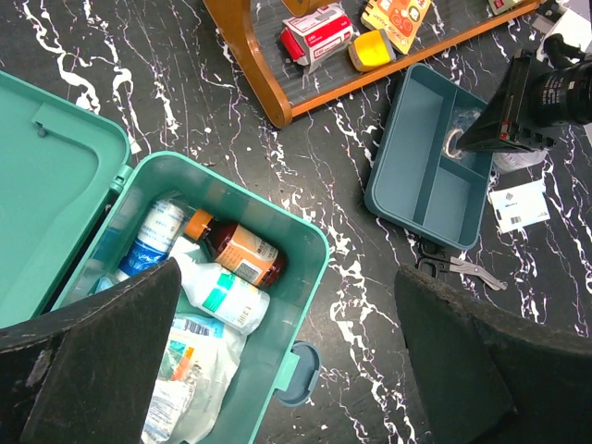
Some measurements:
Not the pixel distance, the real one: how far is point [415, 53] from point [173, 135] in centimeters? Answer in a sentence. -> I'd say 33.0 cm.
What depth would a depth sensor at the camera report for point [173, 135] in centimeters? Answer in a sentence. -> The camera is 38.3 cm from point [173, 135].
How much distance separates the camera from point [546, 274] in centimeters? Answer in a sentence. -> Point [546, 274] sits about 52.0 cm away.
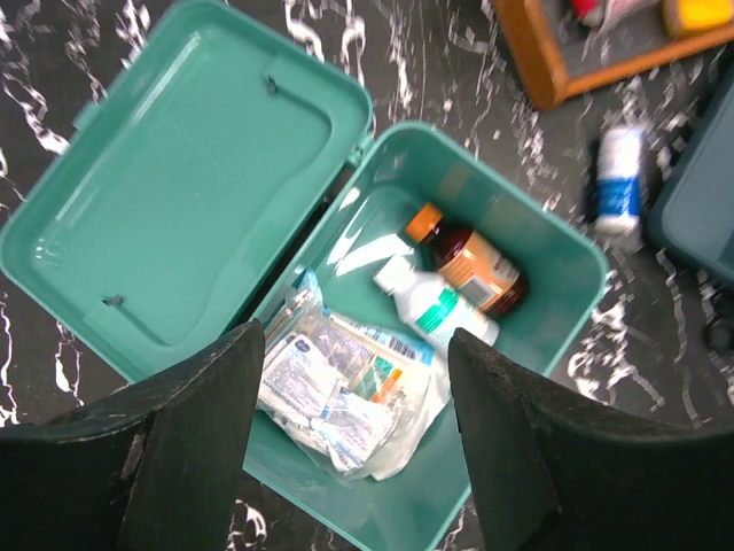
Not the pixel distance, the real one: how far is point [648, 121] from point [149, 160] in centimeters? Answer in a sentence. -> I'd say 40.9 cm.
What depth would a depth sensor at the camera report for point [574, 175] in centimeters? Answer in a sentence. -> The camera is 38.6 cm from point [574, 175].
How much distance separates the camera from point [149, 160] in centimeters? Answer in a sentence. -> Point [149, 160] sits about 29.7 cm away.
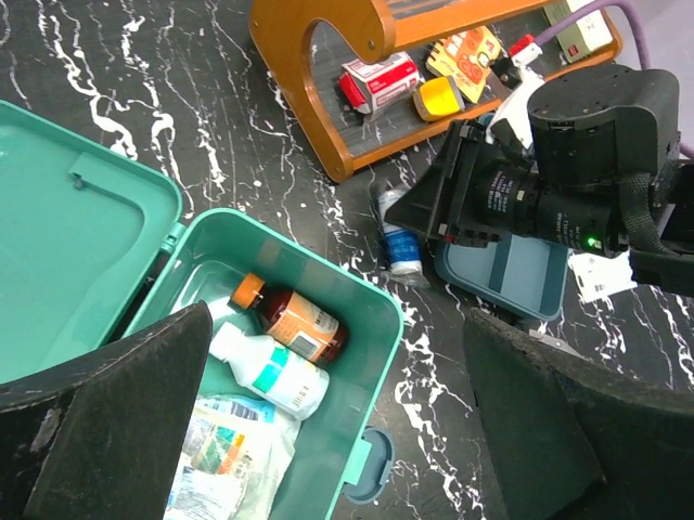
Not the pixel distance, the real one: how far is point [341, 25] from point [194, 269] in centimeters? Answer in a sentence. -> I'd say 22.7 cm.
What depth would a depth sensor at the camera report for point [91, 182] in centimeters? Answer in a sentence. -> The camera is 27.3 cm from point [91, 182].
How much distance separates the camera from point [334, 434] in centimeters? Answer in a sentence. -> Point [334, 434] sits about 30.1 cm away.
